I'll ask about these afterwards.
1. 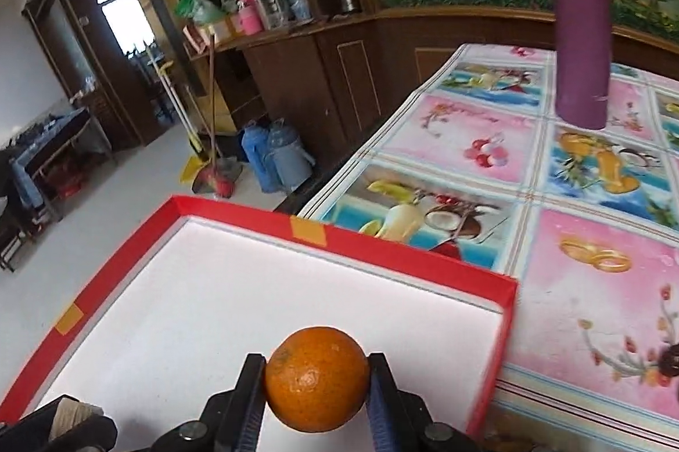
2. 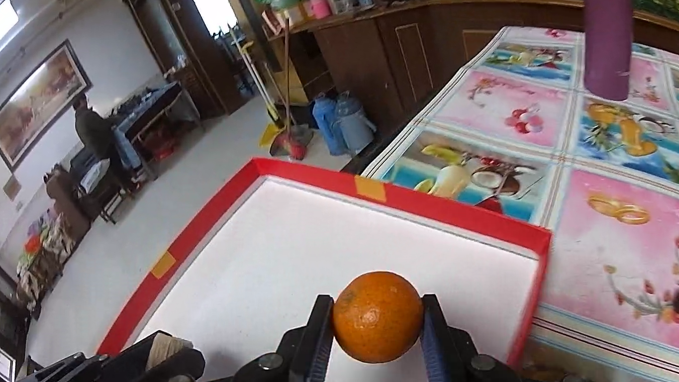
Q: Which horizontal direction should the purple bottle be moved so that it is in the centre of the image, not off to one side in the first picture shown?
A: Left.
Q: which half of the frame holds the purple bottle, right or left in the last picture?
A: Right.
